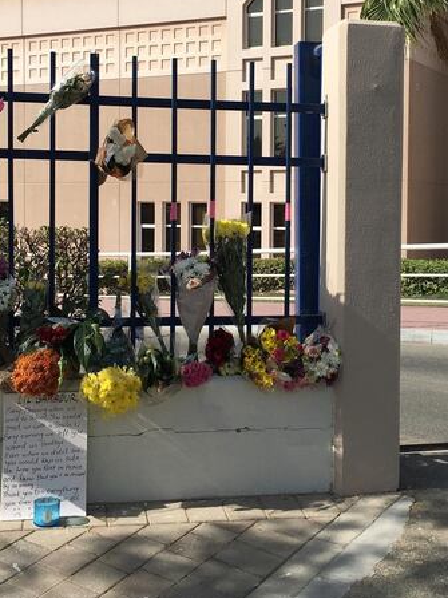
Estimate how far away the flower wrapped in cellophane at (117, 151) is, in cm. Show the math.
Opposite edges: (121, 118), (121, 179)
Actual size ≈ 32.4 cm
Apparent size = 179 - 118 = 61 px
Focal length ≈ 830 px
Depth = focal length × actual size / apparent size = 830 × 32.4 / 61 = 440.9 cm
